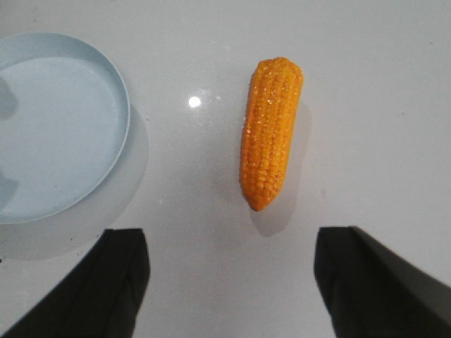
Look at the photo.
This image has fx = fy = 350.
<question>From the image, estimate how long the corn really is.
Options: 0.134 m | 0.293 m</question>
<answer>0.134 m</answer>
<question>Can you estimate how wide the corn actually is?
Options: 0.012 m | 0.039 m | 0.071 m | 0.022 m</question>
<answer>0.039 m</answer>
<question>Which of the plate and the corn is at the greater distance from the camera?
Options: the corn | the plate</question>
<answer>the plate</answer>
